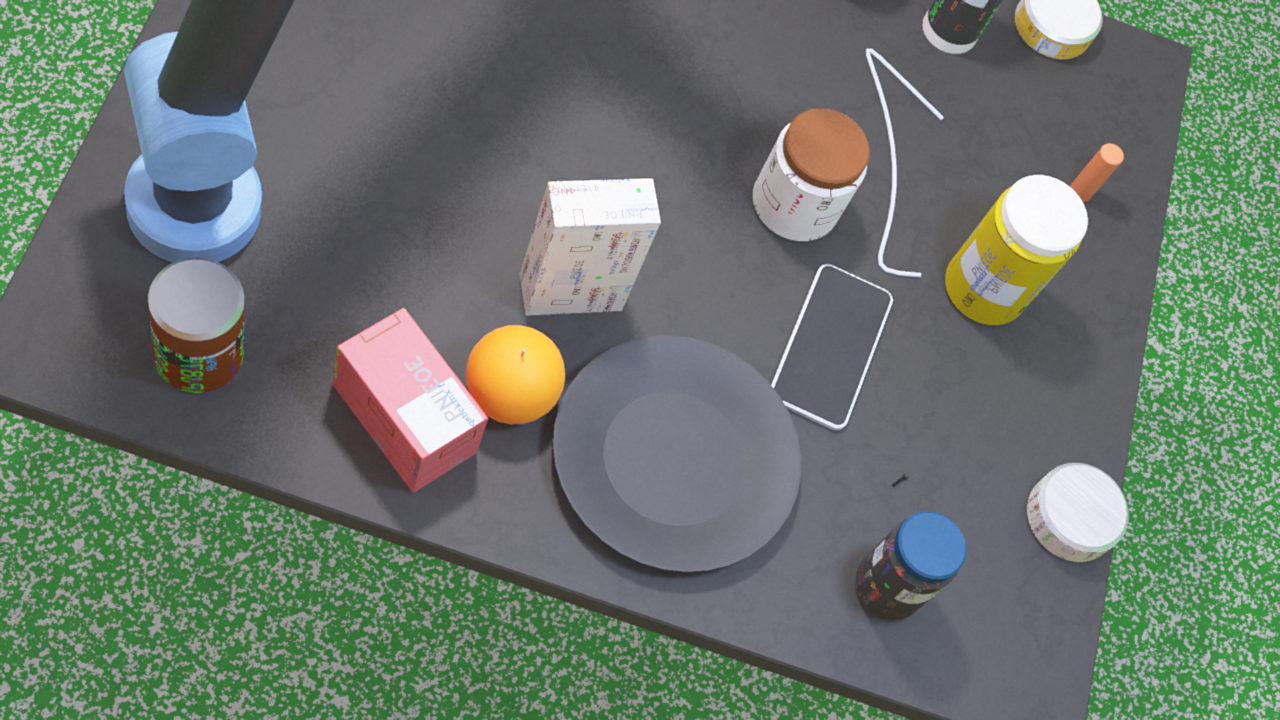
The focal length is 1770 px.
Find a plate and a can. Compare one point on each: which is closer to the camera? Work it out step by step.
Plate: at (677, 453), depth ≈ 154.5 cm
Can: at (197, 324), depth ≈ 138.9 cm
Depths: 138.9 < 154.5
Closer: can
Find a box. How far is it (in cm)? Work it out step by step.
Position in the image: (588, 245)
Opposite edges: (528, 248), (650, 245)
Apparent size = √((650 - 528)² + (248 - 245)²) = 122 px
True size ≈ 10.7 cm
Depth = focal length × true size / apparent size = 1770 × 10.7 / 122 = 155.2 cm
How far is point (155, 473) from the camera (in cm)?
225.3
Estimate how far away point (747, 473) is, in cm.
155.0
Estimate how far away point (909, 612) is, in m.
1.50
